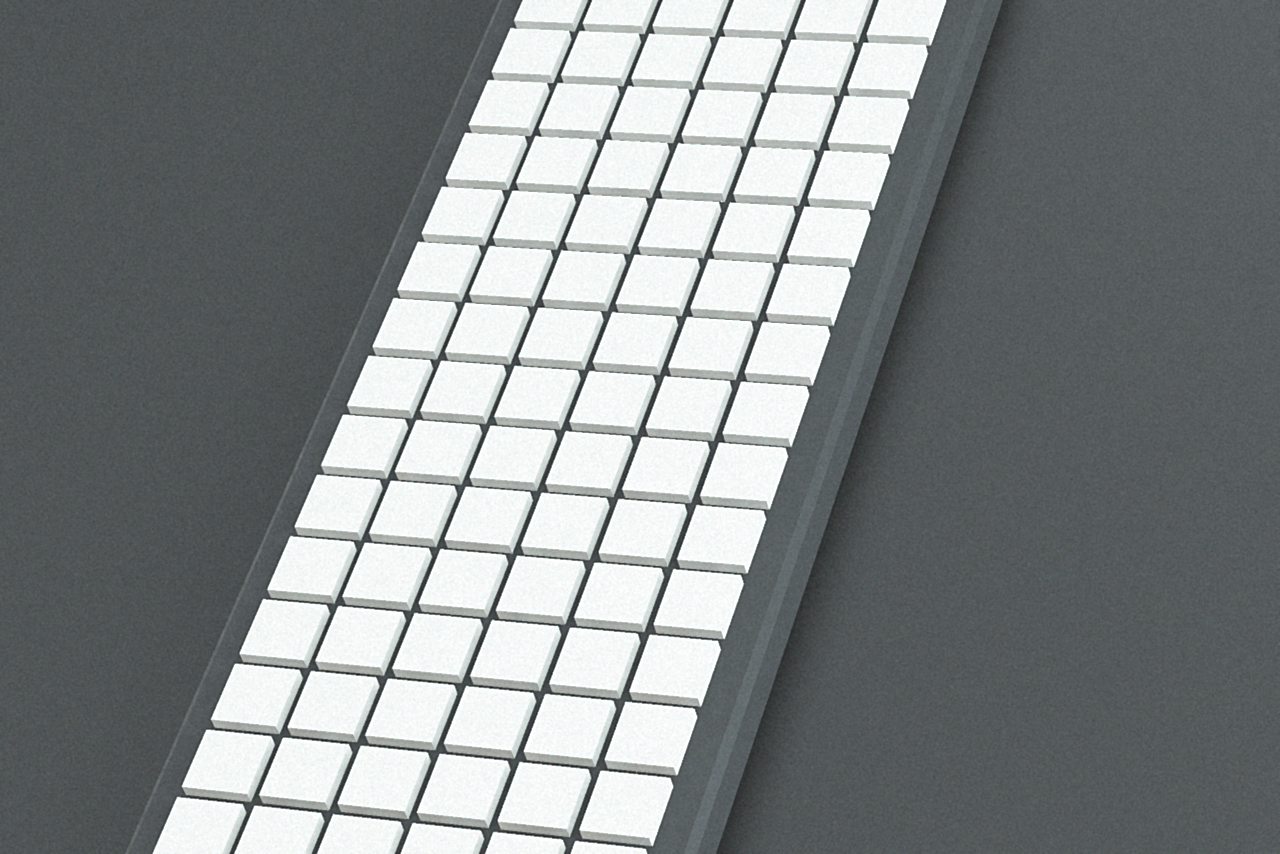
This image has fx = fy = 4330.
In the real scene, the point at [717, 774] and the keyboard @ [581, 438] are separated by 0.106 metres, point to point.
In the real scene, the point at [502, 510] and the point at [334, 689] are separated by 0.060 metres, point to point.
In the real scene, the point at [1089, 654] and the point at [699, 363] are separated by 0.124 metres, point to point.
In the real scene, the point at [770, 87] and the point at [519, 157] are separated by 0.065 metres, point to point.
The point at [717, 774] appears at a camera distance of 0.936 metres.
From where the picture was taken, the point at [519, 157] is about 1.079 metres away.
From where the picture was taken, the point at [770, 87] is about 1.077 metres away.
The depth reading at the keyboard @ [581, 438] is 1.006 metres.
